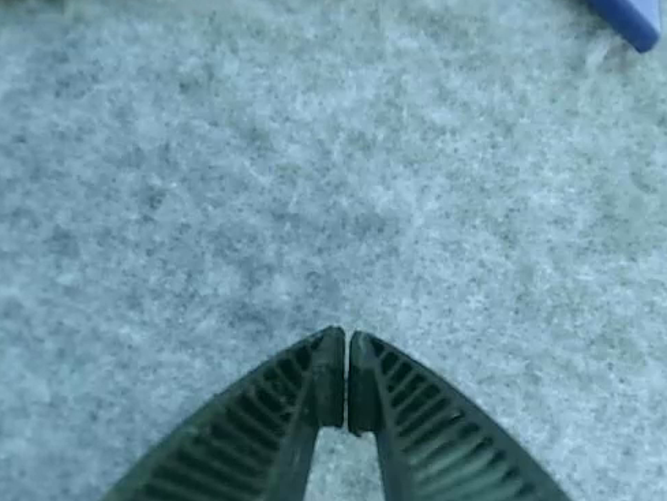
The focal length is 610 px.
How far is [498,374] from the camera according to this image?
135mm

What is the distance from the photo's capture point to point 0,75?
13.3 cm

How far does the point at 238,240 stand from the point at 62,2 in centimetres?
6.3

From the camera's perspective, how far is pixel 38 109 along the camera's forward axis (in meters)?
0.13

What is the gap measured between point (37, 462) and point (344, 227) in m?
0.08

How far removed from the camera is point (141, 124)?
0.13 metres

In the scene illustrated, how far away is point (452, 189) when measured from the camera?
0.14 metres

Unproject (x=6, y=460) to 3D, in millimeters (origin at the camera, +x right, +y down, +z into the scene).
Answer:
(-63, 41, 127)

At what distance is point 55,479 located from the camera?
12.7 centimetres

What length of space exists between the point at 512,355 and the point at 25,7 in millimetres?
129

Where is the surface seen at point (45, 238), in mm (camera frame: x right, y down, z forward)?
(-58, -3, 131)

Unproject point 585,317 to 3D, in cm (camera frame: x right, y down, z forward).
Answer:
(5.8, 1.5, 13.7)

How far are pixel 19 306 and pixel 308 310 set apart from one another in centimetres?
5.7

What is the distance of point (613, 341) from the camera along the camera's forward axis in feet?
0.45

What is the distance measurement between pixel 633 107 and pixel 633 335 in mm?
54

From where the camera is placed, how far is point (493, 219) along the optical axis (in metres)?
0.14

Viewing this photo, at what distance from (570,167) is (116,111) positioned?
10.2cm

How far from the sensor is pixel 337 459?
0.13m
